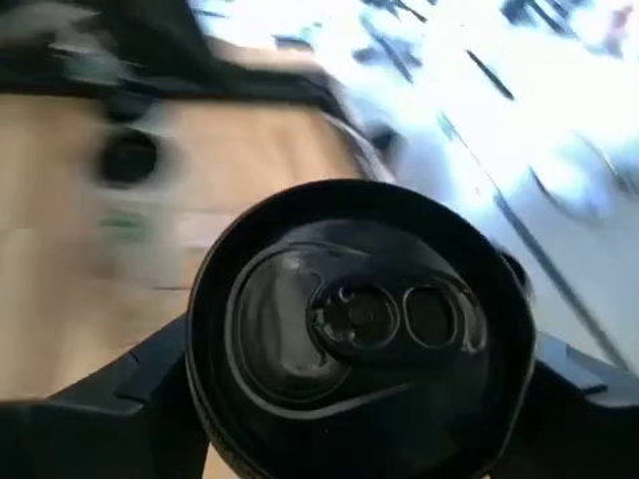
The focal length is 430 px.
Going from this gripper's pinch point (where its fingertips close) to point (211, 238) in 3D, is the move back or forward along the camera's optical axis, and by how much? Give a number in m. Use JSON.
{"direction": "forward", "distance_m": 0.320}

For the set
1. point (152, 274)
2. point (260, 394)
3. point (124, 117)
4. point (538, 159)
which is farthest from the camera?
point (538, 159)

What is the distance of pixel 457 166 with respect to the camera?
2.251m

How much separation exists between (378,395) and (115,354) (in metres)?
0.321

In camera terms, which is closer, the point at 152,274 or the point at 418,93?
the point at 152,274

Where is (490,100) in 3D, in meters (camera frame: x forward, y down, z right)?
(2.869, -0.909, 1.115)

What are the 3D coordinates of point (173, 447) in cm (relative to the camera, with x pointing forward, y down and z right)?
(7.1, 3.5, -2.4)

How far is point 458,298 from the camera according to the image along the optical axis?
0.241ft

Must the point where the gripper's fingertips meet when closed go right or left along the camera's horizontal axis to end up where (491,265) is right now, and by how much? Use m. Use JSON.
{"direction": "right", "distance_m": 0.025}

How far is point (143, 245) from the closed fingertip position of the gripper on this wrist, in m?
0.343

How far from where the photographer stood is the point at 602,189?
2.454 meters

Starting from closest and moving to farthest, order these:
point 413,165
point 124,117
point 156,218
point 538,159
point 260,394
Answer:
point 260,394
point 156,218
point 124,117
point 413,165
point 538,159

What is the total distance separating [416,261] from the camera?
7.7cm

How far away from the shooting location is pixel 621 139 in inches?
116.87

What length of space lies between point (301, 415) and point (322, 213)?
36 mm

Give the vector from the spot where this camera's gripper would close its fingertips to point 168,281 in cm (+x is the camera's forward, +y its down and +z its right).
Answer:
(27.6, 2.0, -14.3)

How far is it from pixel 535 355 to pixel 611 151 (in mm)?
3339

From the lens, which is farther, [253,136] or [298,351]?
[253,136]

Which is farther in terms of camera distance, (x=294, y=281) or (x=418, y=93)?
(x=418, y=93)

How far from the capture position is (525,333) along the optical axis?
2.79 inches

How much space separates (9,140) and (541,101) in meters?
3.293

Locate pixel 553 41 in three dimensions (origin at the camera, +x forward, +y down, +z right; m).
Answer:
(3.773, -1.696, 1.999)

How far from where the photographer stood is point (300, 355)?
0.069 m

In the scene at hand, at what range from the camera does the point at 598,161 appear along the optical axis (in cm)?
267.2

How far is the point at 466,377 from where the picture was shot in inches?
2.68

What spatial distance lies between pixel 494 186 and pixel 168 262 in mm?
2106

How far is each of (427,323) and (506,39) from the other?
161.45 inches
